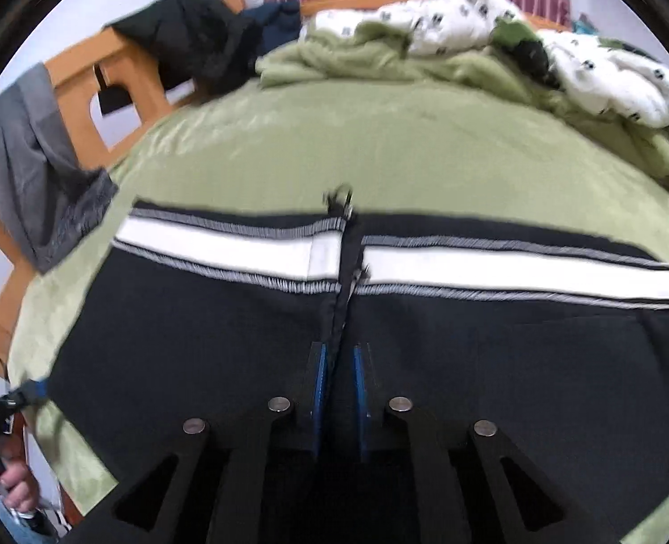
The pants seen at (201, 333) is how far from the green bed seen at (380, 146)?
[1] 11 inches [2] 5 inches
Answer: [1] 11 inches
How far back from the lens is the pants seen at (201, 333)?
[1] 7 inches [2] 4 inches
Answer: [1] 7 inches
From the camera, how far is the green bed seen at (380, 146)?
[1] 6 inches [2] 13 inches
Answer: [2] 13 inches
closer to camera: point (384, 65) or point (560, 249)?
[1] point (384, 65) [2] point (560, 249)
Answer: [2] point (560, 249)
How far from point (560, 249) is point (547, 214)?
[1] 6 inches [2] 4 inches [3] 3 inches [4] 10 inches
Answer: [3] 3 inches
